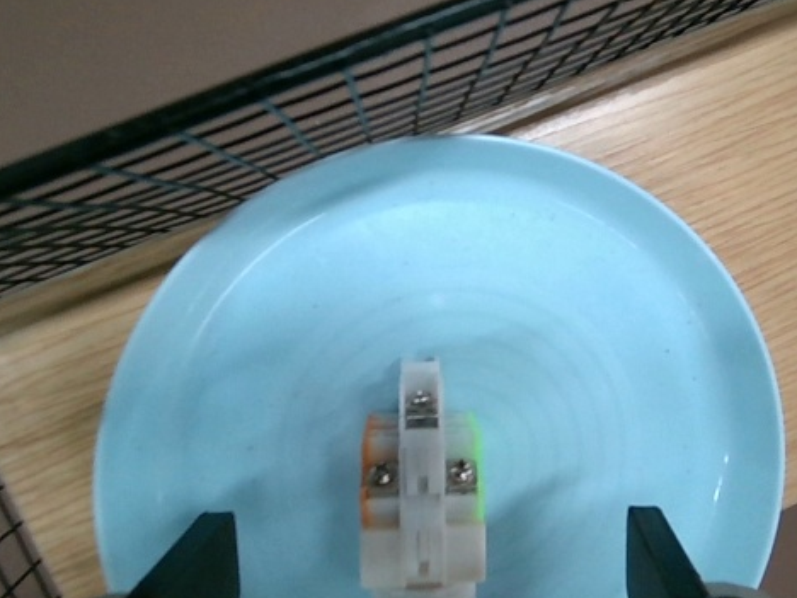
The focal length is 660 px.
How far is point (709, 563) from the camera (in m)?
0.199
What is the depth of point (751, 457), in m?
0.195
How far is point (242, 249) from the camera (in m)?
0.172
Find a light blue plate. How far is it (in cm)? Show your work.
Location: (583, 322)
Opposite edges: (106, 407), (779, 407)
Size in the image = 779 - 106 = 673 px
Real size ≈ 18.1 cm
Distance from the camera = focal length × real size / size in the image = 660 × 18.1 / 673 = 17.8 cm
